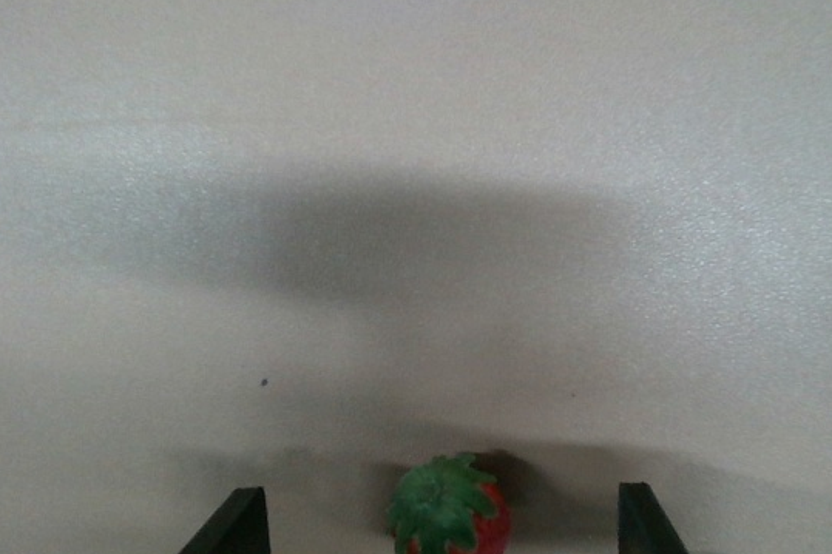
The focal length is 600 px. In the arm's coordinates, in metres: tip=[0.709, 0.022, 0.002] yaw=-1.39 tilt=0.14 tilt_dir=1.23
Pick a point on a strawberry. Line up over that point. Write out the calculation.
Strawberry: at (446, 514)
Where the gripper would land: (444, 499)
Offset right in the image ≈ 0.004 m
Offset up in the image ≈ 0.004 m
Image right, in the arm's axes = (cos(yaw), sin(yaw)) = (cos(-1.39), sin(-1.39)) = (0.180, -0.984)
Image up, in the arm's axes = (-sin(yaw), cos(yaw)) = (0.984, 0.180)
Move = offset right · image right + offset up · image up = 0.004 · (0.180, -0.984) + 0.004 · (0.984, 0.180) = (0.005, -0.003) m
Target = tip + move = (0.709, 0.022) + (0.005, -0.003) = (0.714, 0.019) m
Distance to move = √(0.005² + (-0.003)²) = 0.006 m
Already lined up (within 0.02 m)? 0.006 < 0.02, so yes
